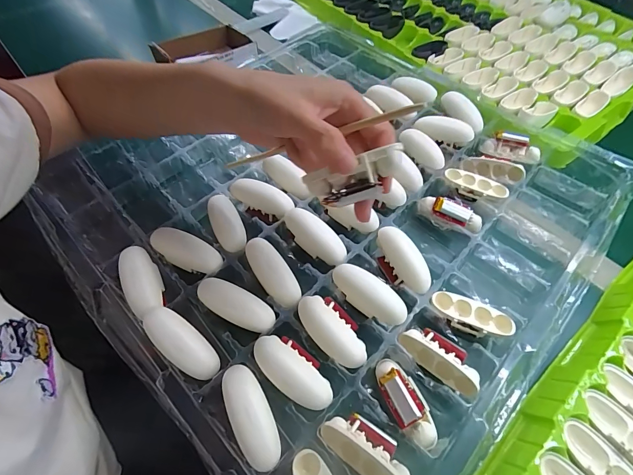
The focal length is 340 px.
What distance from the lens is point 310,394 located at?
23.9 centimetres

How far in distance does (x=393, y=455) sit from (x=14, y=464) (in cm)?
23.2

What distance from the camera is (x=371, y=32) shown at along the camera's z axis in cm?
53.6

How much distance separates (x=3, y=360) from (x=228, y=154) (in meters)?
0.268

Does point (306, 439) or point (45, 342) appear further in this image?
point (45, 342)

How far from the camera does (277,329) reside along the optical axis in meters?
0.264

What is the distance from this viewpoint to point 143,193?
35.6 centimetres

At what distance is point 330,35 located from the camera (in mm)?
521

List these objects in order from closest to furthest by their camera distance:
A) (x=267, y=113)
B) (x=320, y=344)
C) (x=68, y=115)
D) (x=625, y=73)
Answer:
(x=267, y=113)
(x=320, y=344)
(x=68, y=115)
(x=625, y=73)

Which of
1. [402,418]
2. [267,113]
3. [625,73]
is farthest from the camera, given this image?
[625,73]

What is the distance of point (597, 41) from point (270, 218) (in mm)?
623

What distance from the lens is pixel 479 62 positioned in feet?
1.622

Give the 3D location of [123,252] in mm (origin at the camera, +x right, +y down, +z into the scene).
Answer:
(-165, 13, 287)

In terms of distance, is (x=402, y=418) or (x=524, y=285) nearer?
(x=402, y=418)

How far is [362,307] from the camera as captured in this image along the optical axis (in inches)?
10.89

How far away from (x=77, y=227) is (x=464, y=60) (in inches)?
21.63

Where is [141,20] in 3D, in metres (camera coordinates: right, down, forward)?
(-0.392, -0.485, 0.753)

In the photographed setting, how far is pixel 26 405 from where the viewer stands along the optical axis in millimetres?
211

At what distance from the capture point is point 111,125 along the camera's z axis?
299 mm

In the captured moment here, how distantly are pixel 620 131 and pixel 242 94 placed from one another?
59.8cm

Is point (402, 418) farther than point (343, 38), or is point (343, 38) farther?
point (343, 38)

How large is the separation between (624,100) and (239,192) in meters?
0.531

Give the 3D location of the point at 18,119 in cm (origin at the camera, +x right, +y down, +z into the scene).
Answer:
(-21.3, -8.5, 24.0)
